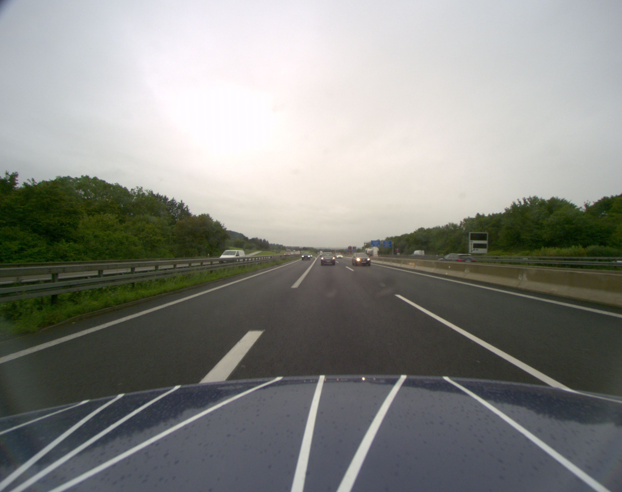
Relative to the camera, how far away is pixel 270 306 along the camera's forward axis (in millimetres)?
7656

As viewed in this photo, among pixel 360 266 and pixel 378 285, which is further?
pixel 360 266

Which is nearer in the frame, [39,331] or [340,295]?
[39,331]

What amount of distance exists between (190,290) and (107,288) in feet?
12.6

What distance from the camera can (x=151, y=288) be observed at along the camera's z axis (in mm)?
9679

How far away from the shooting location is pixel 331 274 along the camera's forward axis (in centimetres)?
1797

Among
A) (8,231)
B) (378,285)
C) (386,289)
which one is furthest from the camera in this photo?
(8,231)

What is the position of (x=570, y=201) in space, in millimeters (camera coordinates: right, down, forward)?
(54767, -9359, 48301)

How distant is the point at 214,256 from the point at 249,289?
44.8 meters

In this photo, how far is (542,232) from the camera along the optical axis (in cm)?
4686

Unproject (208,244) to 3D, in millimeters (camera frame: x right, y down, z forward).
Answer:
(-21019, -332, 50899)

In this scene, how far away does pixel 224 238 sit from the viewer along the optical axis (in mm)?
61244

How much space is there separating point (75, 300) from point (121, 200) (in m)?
61.8

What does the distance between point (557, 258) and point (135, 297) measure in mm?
33769

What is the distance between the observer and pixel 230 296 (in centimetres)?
977

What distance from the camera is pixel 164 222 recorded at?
181 feet

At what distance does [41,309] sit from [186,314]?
3533 millimetres

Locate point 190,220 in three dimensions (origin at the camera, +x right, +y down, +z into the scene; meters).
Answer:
(-23.46, -4.77, 48.71)

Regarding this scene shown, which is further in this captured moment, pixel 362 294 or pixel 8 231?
pixel 8 231

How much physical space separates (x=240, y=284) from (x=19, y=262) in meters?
20.3

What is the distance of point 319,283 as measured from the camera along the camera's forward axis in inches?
518

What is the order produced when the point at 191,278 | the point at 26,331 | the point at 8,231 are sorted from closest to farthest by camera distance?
the point at 26,331, the point at 191,278, the point at 8,231

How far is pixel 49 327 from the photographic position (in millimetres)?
5865
